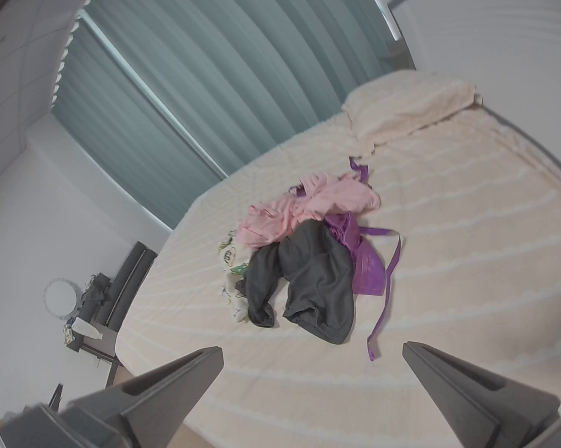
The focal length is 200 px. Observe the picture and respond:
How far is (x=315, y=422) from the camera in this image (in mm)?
184

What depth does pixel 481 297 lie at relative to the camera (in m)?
0.161

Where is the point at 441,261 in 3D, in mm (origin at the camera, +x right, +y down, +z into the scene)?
(241, 50, 232)

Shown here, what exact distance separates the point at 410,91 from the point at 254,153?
4.776ft

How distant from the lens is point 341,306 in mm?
280

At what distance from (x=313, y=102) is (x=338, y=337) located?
5.099 ft

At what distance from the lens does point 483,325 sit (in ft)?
0.458

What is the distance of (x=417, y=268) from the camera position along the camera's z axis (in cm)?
25.0

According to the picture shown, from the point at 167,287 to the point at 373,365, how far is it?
96.4cm

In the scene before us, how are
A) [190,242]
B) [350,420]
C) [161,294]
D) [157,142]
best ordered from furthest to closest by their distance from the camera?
[157,142] > [190,242] > [161,294] > [350,420]

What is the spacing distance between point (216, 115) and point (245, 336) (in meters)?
1.744

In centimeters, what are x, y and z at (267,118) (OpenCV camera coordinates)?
(-12.2, -85.5, 152.3)

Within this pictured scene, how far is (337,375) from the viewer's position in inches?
8.60

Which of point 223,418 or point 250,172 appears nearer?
point 223,418

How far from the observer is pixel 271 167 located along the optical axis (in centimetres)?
103.3

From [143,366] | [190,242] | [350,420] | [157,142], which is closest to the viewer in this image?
[350,420]

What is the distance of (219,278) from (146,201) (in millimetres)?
2724

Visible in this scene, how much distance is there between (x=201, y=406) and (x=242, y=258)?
0.361m

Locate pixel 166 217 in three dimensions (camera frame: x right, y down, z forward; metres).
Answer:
(-1.720, -0.135, 2.802)

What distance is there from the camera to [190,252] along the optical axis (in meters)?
0.967

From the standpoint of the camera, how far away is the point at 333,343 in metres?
0.253

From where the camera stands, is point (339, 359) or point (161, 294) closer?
point (339, 359)

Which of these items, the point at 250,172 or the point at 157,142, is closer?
the point at 250,172
